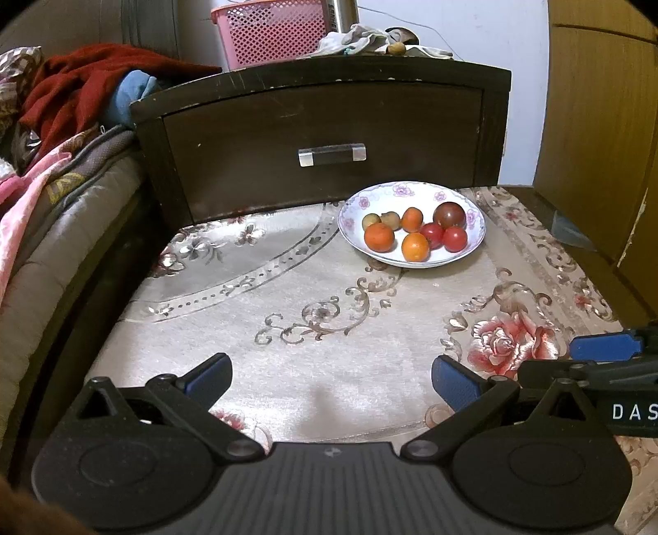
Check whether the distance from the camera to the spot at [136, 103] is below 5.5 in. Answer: Nope.
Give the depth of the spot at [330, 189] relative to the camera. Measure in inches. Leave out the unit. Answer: 17.2
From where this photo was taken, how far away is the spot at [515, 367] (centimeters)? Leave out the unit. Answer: 23.4
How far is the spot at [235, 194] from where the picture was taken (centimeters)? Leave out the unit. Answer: 42.3
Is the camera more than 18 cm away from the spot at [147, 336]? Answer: Yep.
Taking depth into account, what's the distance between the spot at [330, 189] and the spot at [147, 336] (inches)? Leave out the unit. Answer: 12.4
